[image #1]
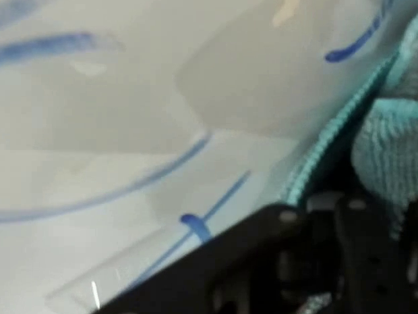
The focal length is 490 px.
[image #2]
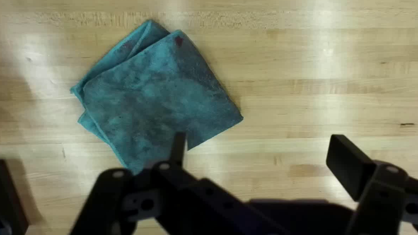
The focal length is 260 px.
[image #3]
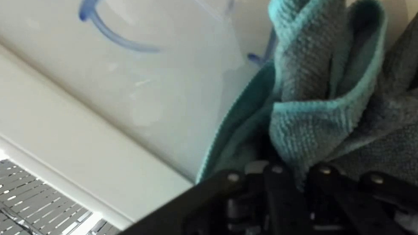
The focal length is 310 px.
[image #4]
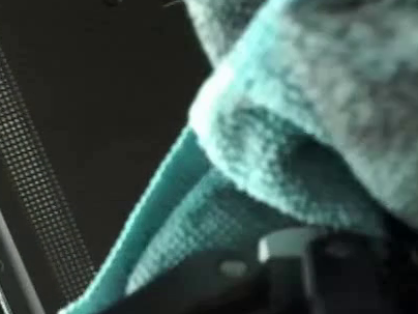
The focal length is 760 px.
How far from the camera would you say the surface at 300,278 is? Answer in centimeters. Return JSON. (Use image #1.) {"estimate_cm": 12.2}
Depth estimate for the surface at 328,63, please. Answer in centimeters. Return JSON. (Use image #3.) {"estimate_cm": 12.4}
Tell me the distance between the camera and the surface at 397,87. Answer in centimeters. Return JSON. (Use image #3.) {"estimate_cm": 13.3}
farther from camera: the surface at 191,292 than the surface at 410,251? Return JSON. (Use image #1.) {"estimate": false}
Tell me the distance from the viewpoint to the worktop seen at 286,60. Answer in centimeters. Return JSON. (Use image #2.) {"estimate_cm": 41.2}
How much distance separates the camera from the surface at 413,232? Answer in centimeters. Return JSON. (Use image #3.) {"estimate_cm": 10.3}
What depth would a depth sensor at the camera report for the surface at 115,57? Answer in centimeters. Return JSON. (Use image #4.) {"estimate_cm": 75.6}
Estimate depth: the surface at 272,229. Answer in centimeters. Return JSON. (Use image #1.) {"estimate_cm": 11.4}
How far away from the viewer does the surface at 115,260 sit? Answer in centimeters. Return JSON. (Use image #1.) {"estimate_cm": 16.5}
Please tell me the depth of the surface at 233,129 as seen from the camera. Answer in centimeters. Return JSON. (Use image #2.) {"estimate_cm": 45.0}
